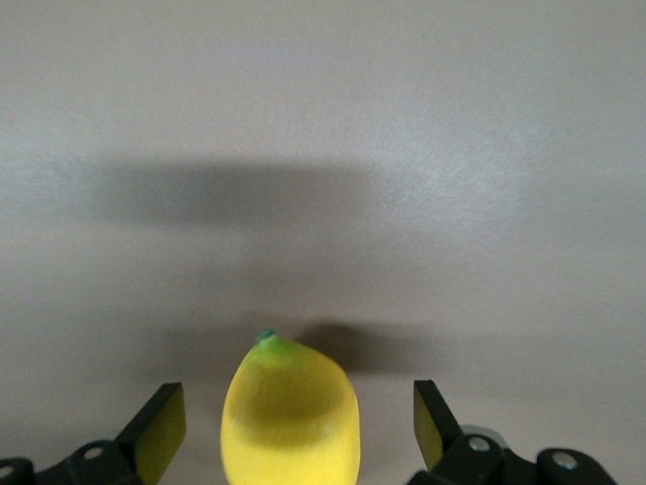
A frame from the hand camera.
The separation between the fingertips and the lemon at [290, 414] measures 0.015 m.
